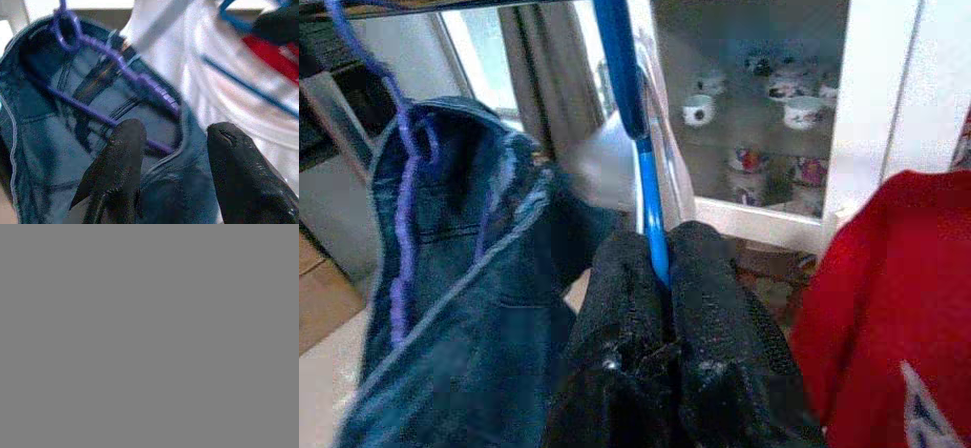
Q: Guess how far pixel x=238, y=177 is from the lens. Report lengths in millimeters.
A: ~65 mm
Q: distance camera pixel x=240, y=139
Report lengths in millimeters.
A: ~75 mm
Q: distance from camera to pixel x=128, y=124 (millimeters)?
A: ~90 mm
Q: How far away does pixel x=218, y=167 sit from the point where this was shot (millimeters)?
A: ~81 mm
